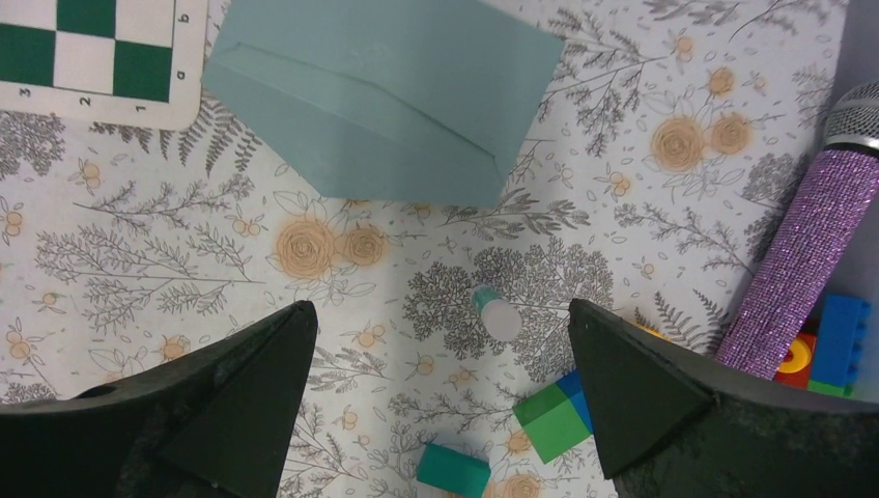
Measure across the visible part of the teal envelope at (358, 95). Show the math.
True size ≈ 22.7 cm
Opposite edges: (206, 86), (536, 106)
Size in the image = √((536 - 206)² + (106 - 86)²) = 331 px
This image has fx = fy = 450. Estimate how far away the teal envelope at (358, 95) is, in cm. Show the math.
Depth = focal length · true size / size in the image = 450 · 22.7 / 331 = 30.9 cm
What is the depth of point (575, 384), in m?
0.32
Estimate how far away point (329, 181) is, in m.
0.31
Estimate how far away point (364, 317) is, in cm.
32.3
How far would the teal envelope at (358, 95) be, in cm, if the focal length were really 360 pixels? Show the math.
Depth = focal length · true size / size in the image = 360 · 22.7 / 331 = 24.7 cm
